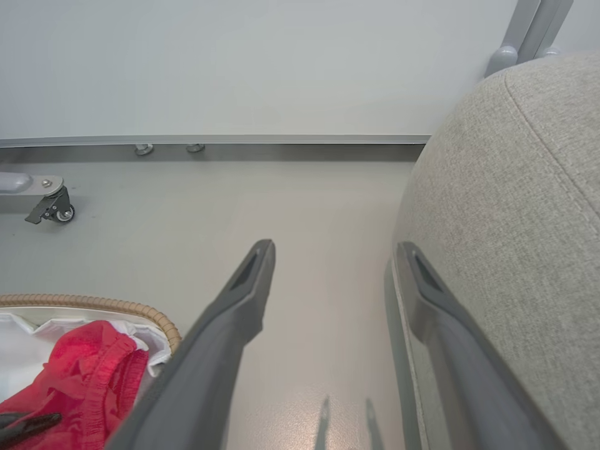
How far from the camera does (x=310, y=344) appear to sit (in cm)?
41.5

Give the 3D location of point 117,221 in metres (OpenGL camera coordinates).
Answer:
(-0.328, 0.006, -0.576)

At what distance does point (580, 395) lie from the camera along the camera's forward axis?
0.11m

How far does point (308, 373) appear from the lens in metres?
0.39

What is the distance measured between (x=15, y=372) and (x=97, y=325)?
14.3 cm

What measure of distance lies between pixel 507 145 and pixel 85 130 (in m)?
0.68

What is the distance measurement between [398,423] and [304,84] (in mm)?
492

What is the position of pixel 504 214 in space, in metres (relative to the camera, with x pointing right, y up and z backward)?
(0.113, 0.006, -0.161)

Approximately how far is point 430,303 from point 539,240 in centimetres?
10.4

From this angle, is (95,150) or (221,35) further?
(95,150)

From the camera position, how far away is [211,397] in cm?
6.4

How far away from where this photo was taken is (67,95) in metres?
0.53

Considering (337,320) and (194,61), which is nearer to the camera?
(337,320)

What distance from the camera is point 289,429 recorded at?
1.177 ft

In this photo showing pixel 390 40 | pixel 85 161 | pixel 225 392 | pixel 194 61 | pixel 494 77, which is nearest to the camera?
pixel 225 392

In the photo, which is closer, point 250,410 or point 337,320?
point 250,410

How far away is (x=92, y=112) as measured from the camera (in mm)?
560

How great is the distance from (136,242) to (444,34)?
583mm

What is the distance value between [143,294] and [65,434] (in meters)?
0.25

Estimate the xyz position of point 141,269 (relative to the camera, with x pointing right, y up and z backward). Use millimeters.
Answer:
(-253, -72, -510)

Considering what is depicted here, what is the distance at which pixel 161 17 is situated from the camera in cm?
42.9

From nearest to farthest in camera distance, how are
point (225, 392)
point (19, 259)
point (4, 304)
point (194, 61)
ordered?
point (225, 392), point (4, 304), point (194, 61), point (19, 259)

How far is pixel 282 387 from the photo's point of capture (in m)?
0.39
